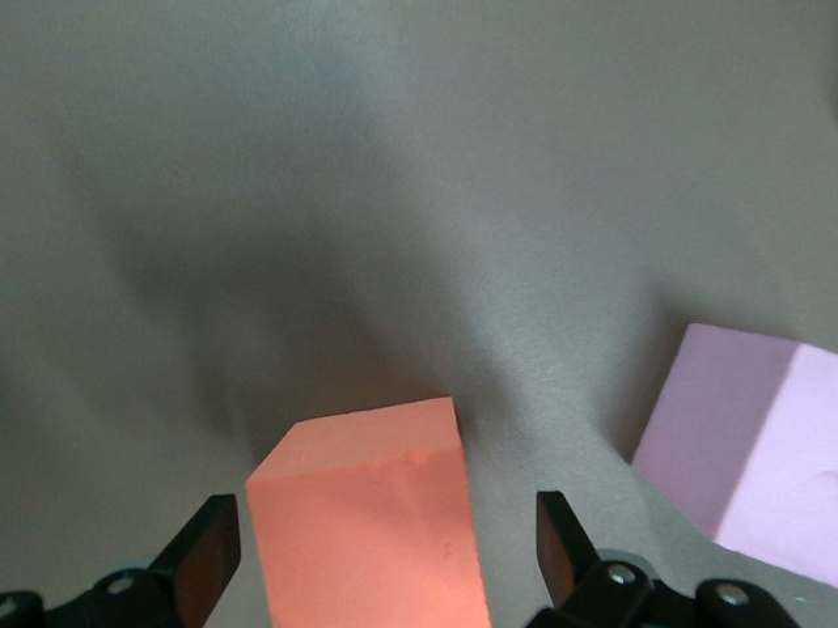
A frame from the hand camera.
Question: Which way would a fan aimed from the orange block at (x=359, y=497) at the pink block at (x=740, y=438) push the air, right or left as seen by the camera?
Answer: Right

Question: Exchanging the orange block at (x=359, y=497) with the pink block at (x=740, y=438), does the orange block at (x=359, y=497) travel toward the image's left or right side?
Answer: Right

